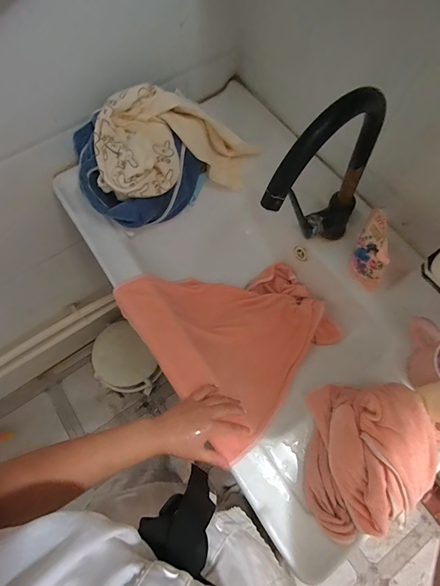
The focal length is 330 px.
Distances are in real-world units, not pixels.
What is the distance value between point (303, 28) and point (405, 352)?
2.047 feet

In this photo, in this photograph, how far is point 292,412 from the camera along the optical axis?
0.537 m

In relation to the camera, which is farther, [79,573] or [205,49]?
[205,49]

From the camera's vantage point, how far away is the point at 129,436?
424mm

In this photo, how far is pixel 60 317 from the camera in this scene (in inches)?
41.18

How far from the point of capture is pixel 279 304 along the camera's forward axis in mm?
655

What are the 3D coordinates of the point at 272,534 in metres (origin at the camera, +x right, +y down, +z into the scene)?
(0.071, 0.325, 0.445)

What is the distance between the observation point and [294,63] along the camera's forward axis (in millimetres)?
676

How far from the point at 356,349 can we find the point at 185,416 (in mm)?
318

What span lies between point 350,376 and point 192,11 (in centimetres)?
69.0

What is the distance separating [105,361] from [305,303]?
81.7 centimetres

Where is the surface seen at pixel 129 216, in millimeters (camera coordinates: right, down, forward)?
(-158, -133, 577)

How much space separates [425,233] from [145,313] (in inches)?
19.03

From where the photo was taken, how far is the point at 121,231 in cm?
63.9

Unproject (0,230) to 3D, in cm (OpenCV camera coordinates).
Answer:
(-46.6, -13.3, 70.1)

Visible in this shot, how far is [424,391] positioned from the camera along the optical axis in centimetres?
47.7

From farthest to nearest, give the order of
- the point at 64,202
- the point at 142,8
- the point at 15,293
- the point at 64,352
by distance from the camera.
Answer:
the point at 64,352 > the point at 15,293 > the point at 64,202 > the point at 142,8

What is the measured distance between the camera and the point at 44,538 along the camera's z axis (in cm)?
22.5

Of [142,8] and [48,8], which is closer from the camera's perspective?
[48,8]

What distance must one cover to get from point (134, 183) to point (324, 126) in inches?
12.65

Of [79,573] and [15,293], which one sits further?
[15,293]

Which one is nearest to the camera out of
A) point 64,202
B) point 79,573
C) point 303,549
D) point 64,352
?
point 79,573

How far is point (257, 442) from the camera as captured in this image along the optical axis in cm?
50.0
